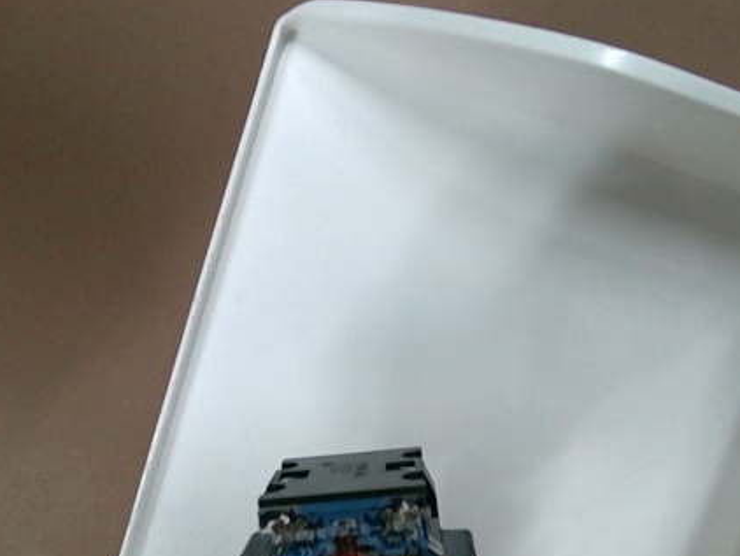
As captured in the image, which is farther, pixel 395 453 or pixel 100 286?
pixel 100 286

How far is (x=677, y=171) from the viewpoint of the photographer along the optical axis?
0.19 m

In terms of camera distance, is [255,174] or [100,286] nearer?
[255,174]

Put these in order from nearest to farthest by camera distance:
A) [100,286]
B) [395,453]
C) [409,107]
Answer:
[395,453], [409,107], [100,286]

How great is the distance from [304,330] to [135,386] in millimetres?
186

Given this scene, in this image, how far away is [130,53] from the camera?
34.3 centimetres

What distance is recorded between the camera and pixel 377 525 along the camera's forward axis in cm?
13.2

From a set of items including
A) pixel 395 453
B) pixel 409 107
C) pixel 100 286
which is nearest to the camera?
pixel 395 453

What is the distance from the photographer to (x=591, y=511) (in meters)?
0.21

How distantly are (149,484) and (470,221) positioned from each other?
0.12 metres

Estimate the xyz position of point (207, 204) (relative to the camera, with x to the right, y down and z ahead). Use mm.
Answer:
(-82, -37, 350)

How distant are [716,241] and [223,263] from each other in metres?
0.15

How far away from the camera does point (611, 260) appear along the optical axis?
20.7 centimetres

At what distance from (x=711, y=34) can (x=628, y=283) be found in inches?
8.15

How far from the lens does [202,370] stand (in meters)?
0.20

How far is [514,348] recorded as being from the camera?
0.21 metres

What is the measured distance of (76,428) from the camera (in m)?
0.36

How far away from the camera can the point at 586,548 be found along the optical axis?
0.703ft

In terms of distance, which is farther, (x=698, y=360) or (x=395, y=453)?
(x=698, y=360)

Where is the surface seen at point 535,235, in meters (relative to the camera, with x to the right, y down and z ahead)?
(0.051, -0.013, 0.208)

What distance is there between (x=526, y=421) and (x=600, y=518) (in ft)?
0.13

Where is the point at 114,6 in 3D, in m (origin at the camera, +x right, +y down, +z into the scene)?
(-0.123, -0.131, 0.341)

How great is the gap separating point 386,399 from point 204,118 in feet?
0.65
